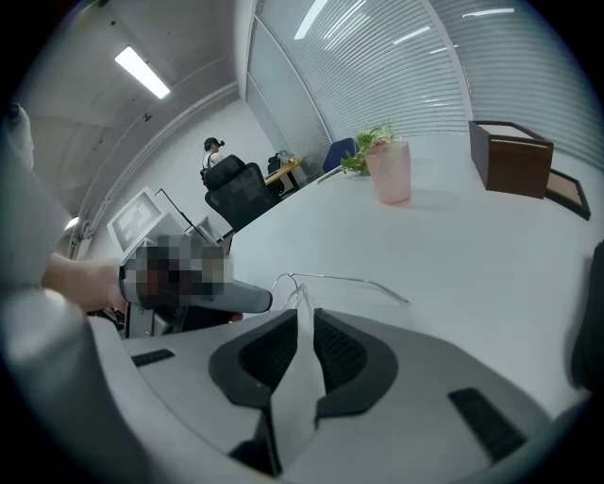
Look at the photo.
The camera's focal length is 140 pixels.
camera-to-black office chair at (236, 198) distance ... 106 centimeters
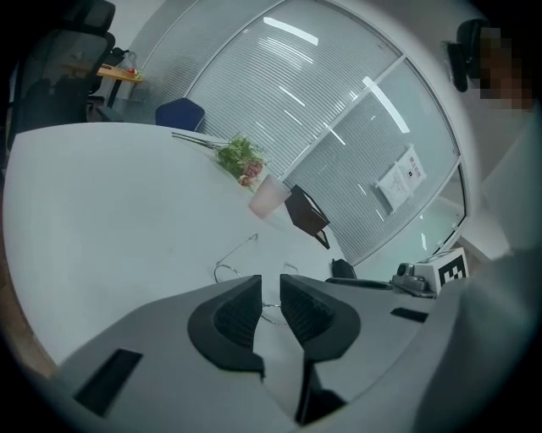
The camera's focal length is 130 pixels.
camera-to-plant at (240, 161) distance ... 38 centimeters
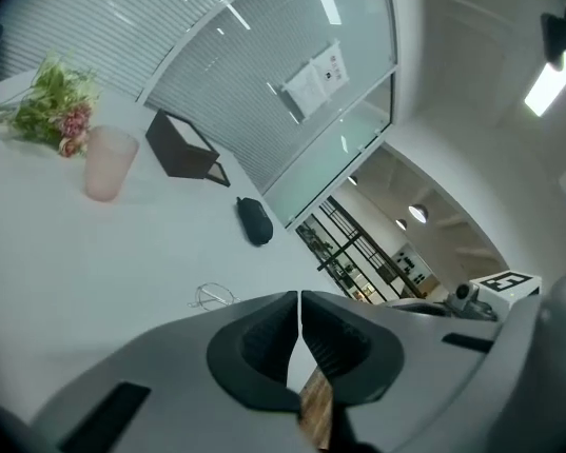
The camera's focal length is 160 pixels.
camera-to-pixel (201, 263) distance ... 26 centimeters
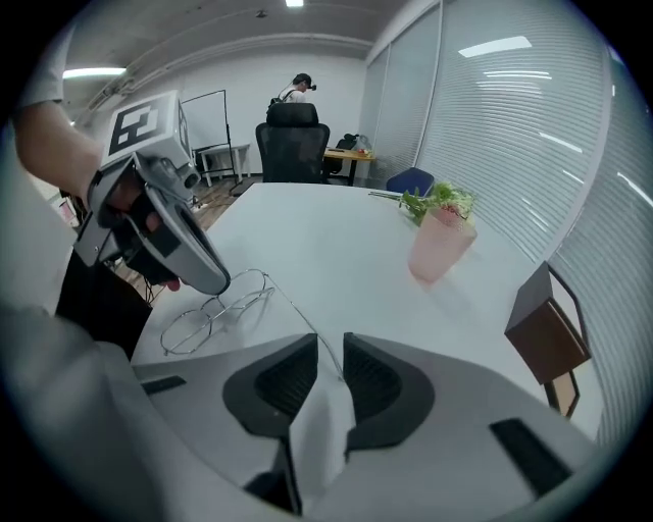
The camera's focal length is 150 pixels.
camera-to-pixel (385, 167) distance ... 150 centimeters
